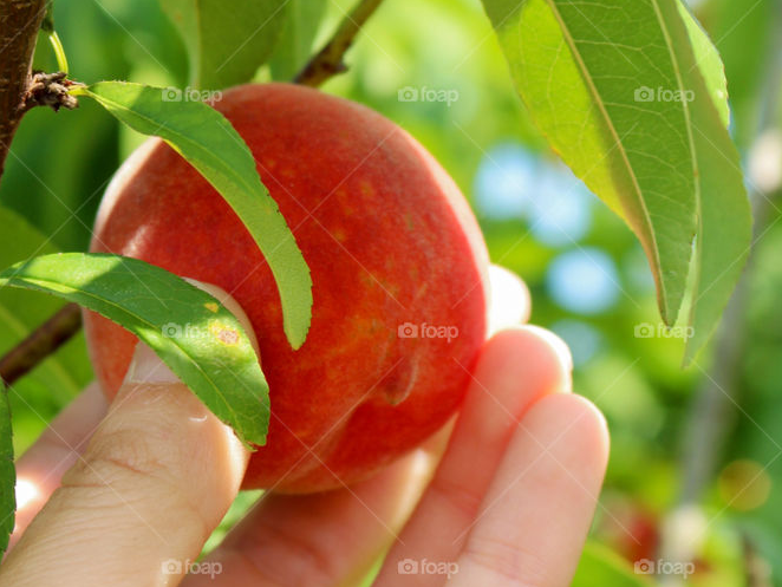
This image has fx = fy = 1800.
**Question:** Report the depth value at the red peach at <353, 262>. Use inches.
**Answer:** Depth: 11.5 inches.

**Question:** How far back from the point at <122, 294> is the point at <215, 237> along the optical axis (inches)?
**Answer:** Depth difference is 1.6 inches.

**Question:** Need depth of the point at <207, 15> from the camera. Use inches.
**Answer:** Roughly 12.9 inches.

